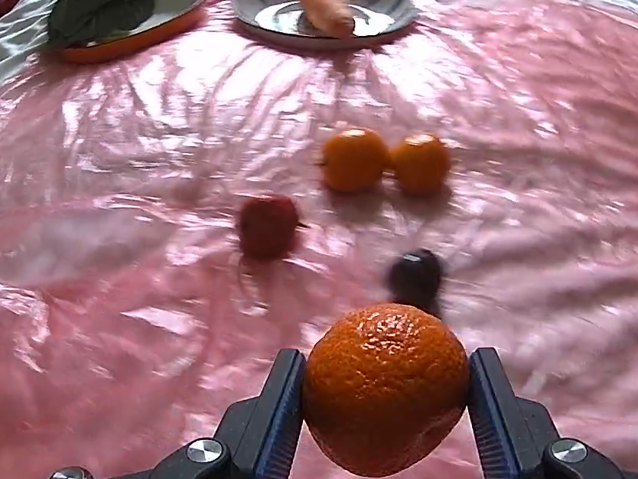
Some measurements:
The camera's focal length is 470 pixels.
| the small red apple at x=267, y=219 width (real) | 3.2 centimetres |
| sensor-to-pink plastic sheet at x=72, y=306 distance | 19.2 centimetres |
